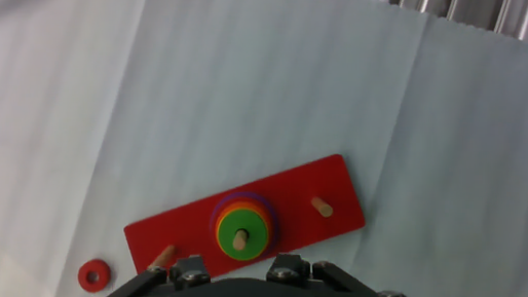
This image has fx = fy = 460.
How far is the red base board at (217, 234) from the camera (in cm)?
35.2
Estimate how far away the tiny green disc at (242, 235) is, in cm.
32.5
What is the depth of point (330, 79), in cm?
37.0
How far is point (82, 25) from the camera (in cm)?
37.6
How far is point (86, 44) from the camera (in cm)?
37.5
